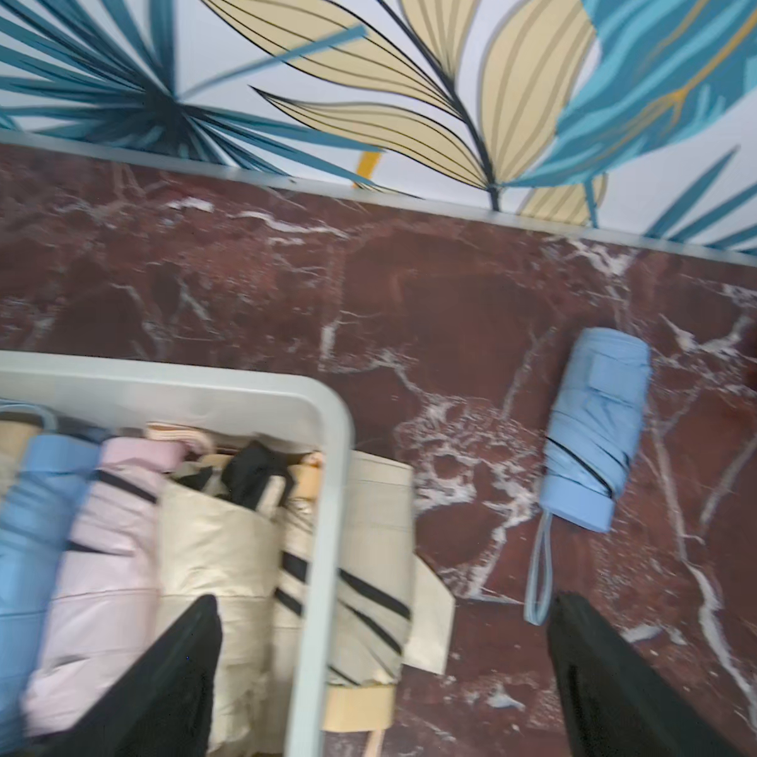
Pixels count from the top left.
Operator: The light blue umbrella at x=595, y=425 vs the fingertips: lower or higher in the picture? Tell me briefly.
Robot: In the picture, the light blue umbrella at x=595, y=425 appears higher than the fingertips.
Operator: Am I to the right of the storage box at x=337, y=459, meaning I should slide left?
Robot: Yes
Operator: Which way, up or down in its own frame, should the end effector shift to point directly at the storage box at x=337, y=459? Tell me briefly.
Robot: Move down.
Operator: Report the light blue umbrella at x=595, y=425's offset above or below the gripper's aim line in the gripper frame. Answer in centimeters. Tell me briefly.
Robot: You'd move 10.0 cm down.
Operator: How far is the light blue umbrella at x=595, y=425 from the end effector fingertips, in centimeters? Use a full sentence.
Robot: The light blue umbrella at x=595, y=425 sits 29.7 cm from the gripper's fingertips.
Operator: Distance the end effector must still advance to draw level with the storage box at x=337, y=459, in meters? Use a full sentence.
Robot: To be level with the storage box at x=337, y=459, the gripper must still advance 0.115 m.
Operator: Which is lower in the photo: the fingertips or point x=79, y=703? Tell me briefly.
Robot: Point x=79, y=703 is lower in the photo.
